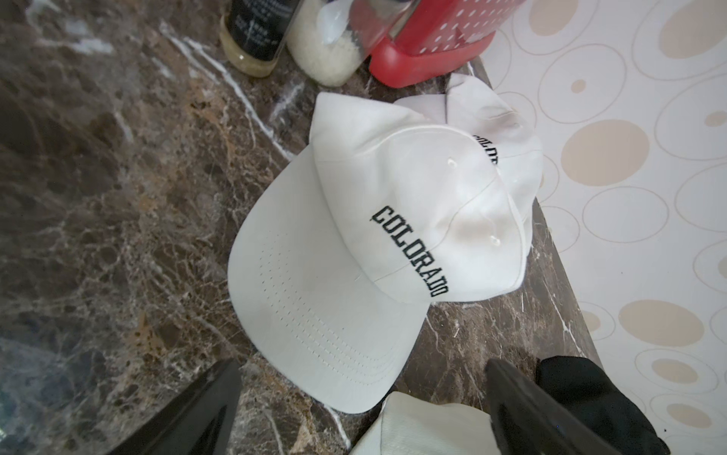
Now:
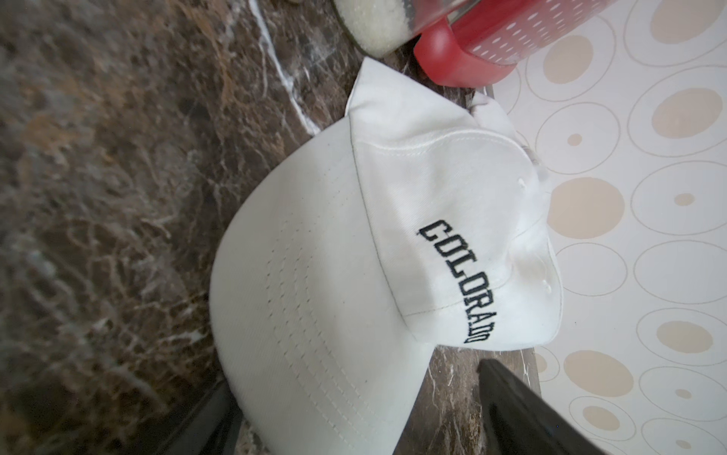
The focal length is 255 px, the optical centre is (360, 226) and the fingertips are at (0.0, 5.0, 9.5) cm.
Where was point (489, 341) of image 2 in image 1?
[450, 292]
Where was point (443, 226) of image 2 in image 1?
[388, 210]
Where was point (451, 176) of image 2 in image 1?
[392, 169]
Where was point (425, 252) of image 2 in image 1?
[376, 232]
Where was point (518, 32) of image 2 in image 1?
[456, 25]
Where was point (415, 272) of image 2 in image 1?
[370, 248]
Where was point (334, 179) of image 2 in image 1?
[302, 193]
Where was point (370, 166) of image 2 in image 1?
[328, 177]
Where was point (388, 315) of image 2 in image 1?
[360, 282]
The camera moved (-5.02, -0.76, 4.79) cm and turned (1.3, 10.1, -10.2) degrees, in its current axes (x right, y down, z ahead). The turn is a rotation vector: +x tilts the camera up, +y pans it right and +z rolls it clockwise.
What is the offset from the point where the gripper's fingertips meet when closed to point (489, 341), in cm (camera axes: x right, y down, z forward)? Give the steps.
Match in image 1: (450, 292)
Lens distortion: small
With the camera's turn undone = (450, 292) rotated by (-1.3, -10.1, 10.2) degrees = (390, 306)
Disparity in x = 390 - 489 = -99 px
Pixels from centre = 390 - 360 = 30 px
Depth = (focal length · move right - pixels from centre · move ahead) / disparity = (255 · (-5.02) - 30 · 4.79) / (-99) = (-1280.1 - 143.7) / (-99) = -1423.8 / (-99) = 14.4 cm
Right of the camera ≈ 7.3 cm
Down from the camera ≈ 6.0 cm
From the fingertips = (right, down, depth) - fingertips = (7.3, 6.0, 14.4) - (0.0, 5.0, 9.5) = (7.3, 1.0, 4.9) cm
Would the fingertips close on that exact spot? no
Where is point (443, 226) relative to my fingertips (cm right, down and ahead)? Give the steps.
Match in image 1: (388, 210)
Lens distortion: small
With the camera's turn undone = (388, 210) rotated by (-1.3, -10.1, 10.2) degrees = (345, 217)
Disparity in x = 345 - 443 = -98 px
Pixels from centre = 345 - 360 = -15 px
Depth = (focal length · move right - pixels from centre · move ahead) / disparity = (255 · (-5.02) - (-15) · 4.79) / (-98) = (-1280.1 - (-71.85)) / (-98) = -1208.25 / (-98) = 12.3 cm
Right of the camera = (x - centre x) · depth / focal length = (443 - 360) · 12.3 / 255 = 4.0 cm
Down from the camera = (y - centre y) · depth / focal length = (226 - 226) · 12.3 / 255 = 0.0 cm
From the fingertips = (right, down, depth) - fingertips = (4.0, 0.0, 12.3) - (0.0, 5.0, 9.5) = (4.0, -5.0, 2.8) cm
Would the fingertips close on that exact spot? no
